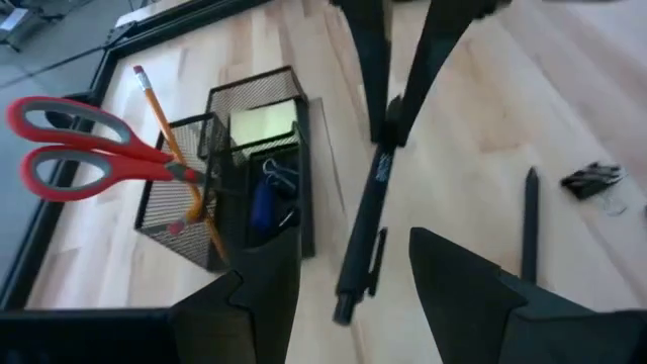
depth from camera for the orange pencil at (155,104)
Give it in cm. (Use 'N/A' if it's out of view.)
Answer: 27.3 cm.
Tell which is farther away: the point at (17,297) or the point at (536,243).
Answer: The point at (17,297).
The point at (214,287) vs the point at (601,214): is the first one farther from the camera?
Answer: Nope.
